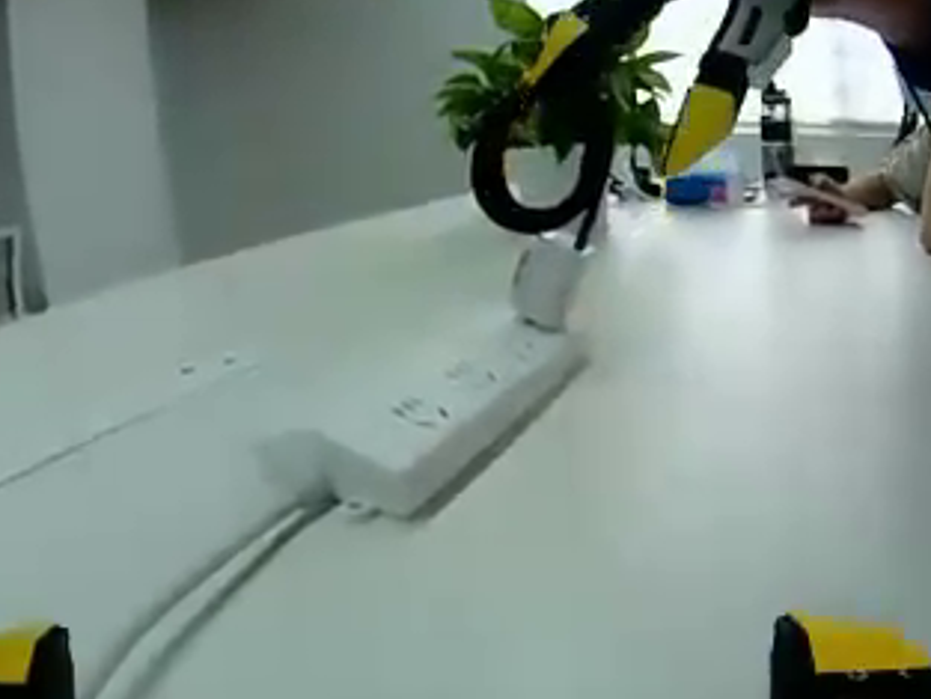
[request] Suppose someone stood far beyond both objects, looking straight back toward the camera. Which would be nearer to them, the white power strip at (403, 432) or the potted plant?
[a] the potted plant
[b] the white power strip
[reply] [a]
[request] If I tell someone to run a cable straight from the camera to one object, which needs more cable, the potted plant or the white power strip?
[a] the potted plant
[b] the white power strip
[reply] [a]
